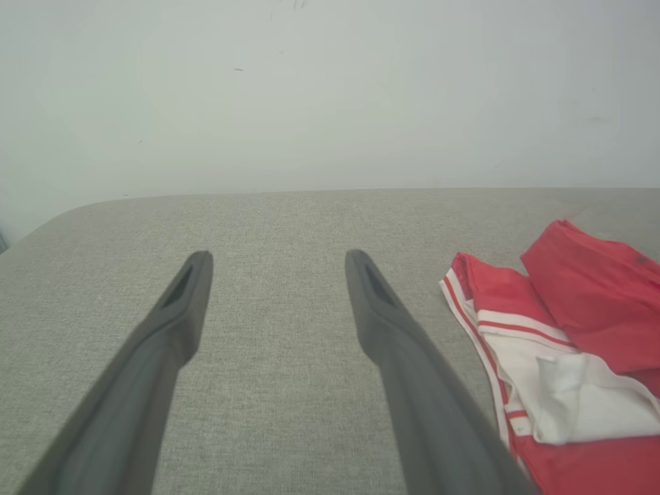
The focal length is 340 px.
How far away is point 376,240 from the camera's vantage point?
372 mm

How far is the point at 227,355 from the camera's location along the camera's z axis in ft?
0.794

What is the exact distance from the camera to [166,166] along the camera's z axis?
25.64 inches

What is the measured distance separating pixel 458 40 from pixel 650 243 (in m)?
0.413

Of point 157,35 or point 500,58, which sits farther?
point 500,58

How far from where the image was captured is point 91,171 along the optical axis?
64.6cm

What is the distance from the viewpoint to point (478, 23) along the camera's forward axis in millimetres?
559

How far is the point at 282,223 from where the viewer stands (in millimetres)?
408

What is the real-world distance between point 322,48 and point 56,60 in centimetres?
48.4

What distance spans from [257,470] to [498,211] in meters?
0.393

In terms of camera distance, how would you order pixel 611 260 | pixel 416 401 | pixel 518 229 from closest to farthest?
pixel 416 401 → pixel 611 260 → pixel 518 229

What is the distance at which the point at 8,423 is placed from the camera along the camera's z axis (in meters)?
0.192

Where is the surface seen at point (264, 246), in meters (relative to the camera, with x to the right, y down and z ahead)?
(-0.071, -0.001, 0.361)

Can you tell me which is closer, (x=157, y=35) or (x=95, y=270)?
(x=95, y=270)

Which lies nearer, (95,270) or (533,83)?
(95,270)

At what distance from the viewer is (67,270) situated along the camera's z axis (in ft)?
1.064

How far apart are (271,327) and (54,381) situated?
0.161m

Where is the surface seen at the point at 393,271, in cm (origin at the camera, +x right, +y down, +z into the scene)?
(5.9, 2.2, 32.5)

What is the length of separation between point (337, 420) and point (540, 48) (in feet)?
2.235

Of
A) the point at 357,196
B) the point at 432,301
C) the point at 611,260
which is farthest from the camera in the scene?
the point at 357,196

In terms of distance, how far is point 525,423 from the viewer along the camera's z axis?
0.203 meters

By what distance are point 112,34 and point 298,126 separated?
0.362 meters

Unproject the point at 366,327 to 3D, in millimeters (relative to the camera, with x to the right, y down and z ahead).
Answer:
(9, 20, 87)
